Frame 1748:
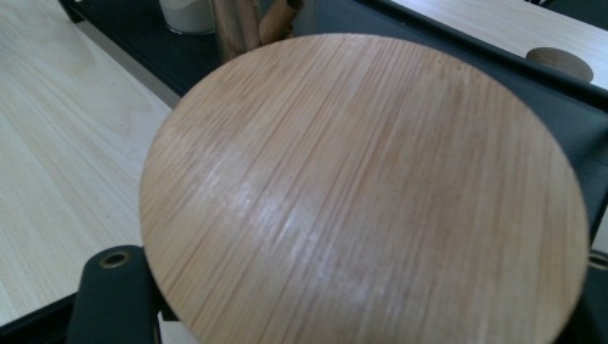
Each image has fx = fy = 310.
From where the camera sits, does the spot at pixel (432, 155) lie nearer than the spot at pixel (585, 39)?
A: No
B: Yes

B

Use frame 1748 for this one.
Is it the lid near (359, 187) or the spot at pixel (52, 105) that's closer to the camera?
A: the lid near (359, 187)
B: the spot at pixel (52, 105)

A

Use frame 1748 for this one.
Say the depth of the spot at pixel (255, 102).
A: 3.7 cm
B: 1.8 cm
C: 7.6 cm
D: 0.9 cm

C

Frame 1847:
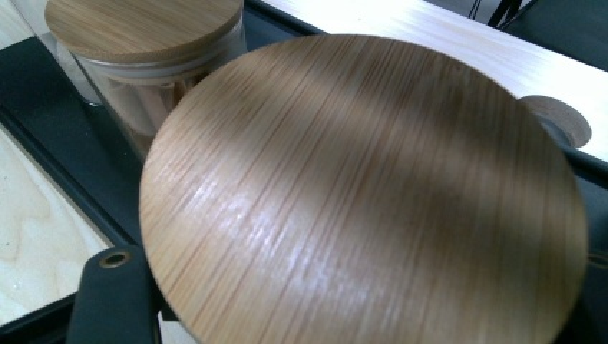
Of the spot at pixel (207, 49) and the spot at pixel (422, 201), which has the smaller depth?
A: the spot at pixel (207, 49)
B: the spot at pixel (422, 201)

B

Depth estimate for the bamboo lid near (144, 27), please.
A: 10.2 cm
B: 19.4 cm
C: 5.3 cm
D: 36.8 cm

A

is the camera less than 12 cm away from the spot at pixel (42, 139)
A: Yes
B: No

B

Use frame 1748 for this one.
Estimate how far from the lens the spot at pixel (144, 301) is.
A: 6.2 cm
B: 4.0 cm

A

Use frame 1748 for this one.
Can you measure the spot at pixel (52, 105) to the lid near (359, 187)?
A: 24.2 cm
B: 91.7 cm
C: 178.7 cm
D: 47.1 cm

A

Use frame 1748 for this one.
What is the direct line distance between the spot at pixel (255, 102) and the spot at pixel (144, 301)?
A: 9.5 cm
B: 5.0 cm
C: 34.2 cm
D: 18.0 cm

B

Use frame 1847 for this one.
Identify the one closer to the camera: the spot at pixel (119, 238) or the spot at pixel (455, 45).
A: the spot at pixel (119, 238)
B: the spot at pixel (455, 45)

A

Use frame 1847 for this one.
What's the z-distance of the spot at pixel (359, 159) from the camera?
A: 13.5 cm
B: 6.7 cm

B

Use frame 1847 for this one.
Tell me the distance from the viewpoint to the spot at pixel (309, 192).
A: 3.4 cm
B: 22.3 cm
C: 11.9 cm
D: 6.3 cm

D

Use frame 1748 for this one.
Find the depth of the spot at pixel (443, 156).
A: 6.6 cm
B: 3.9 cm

A

